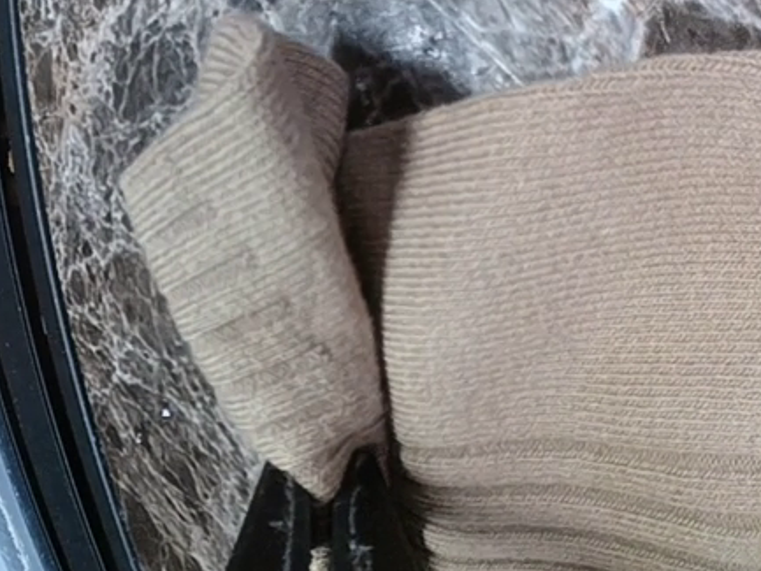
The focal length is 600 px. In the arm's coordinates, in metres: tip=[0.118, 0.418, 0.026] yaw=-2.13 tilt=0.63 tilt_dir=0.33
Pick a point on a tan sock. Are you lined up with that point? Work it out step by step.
Tan sock: pixel (628, 269)
Spot straight below the gripper: (373, 446)
Offset right in the image ~ 0.035 m
Offset up in the image ~ 0.035 m
Image right, in the arm's axes = (cos(yaw), sin(yaw)) = (cos(-2.13), sin(-2.13)) = (-0.531, -0.848)
Image up, in the arm's axes = (-sin(yaw), cos(yaw)) = (0.848, -0.531)
Move = offset right * image right + offset up * image up = 0.035 * (-0.531, -0.848) + 0.035 * (0.848, -0.531) = (0.011, -0.048) m
New position = tip + move = (0.118, 0.418) + (0.011, -0.048) = (0.129, 0.370) m
Distance to move = sqrt(0.011**2 + (-0.048)**2) = 0.049 m
Lined up (within 0.02 m)? 0.049 >= 0.02, so no
